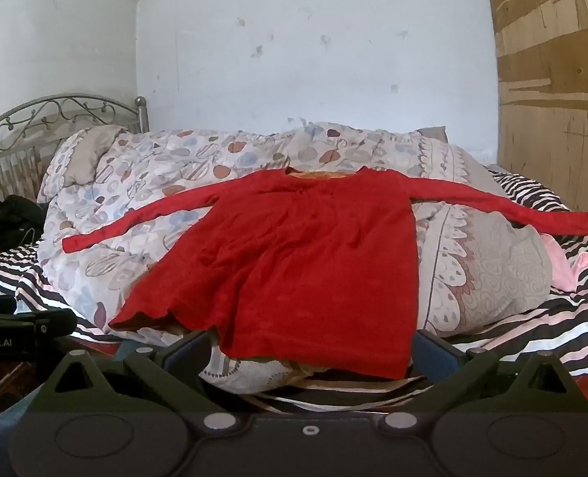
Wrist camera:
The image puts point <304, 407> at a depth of 25.6 cm.
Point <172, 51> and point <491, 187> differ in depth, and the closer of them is point <491, 187>.
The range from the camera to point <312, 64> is 159.4 cm.
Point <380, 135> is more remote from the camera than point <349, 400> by 69.6 cm.
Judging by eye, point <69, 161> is 94.6 cm from the camera.
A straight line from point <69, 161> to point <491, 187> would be 140.6 cm long.
